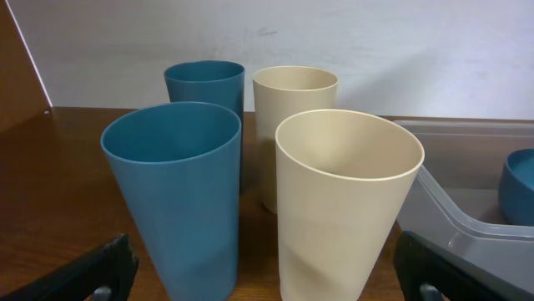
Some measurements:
Operator: how far r the fingers from the container seen at (449, 212)
Robot: 19.7 cm.
Operator: sideways offset the blue bowl seen at (516, 185) vs gripper
Robot: 27.5 cm to the right.
Operator: How far in front of the tool tip does the blue bowl seen at (516, 185) sit along the gripper's axis, ignoring sideways offset?
Robot: 18.0 cm.
Operator: If the hand keeps moving straight where it points, how far until the fingertips are level with the blue cup seen at (171, 149)?
Robot: 13.8 cm.
